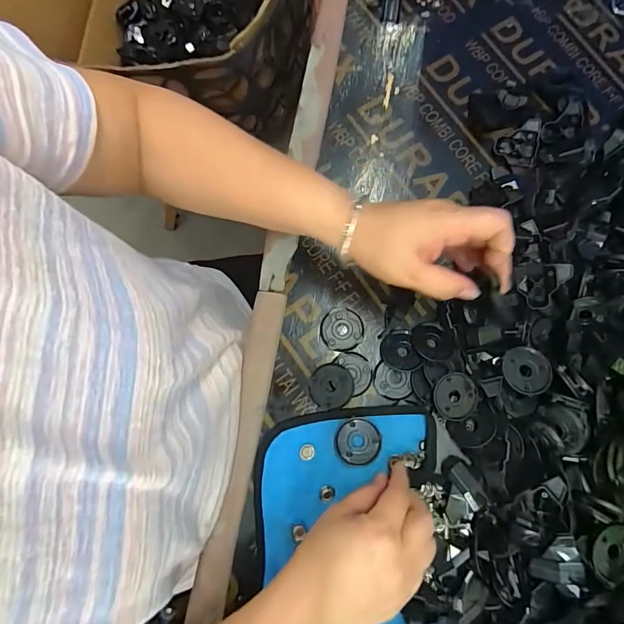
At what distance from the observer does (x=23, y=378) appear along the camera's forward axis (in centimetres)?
20.5

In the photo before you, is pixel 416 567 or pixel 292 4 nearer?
pixel 416 567

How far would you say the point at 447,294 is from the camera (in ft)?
0.922

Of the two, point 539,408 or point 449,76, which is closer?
point 539,408

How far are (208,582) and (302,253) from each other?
0.992ft

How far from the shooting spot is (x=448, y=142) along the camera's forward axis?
0.413 meters

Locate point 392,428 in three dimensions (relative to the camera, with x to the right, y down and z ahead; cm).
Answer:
(7.7, 10.7, 36.5)

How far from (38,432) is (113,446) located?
0.041 m

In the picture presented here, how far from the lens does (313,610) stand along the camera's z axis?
10.90 inches

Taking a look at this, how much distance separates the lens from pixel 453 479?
0.337 m

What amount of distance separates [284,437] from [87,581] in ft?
0.585

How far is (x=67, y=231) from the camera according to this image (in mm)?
239

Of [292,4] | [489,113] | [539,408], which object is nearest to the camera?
[539,408]

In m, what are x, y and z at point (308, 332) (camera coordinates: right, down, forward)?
(0.000, 0.019, 0.393)

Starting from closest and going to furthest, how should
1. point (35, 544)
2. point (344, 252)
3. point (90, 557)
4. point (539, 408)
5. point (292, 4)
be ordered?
point (35, 544) → point (90, 557) → point (344, 252) → point (539, 408) → point (292, 4)

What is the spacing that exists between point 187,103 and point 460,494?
38.8cm

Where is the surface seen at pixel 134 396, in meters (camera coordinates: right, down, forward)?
(-0.104, 0.050, 0.253)

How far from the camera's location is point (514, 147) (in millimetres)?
394

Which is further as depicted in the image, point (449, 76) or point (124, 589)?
point (449, 76)

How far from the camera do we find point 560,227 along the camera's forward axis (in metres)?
0.359

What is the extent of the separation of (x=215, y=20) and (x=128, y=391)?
67.4cm

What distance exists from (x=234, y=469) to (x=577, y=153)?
0.446 metres

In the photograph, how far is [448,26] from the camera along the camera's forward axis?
0.429 m
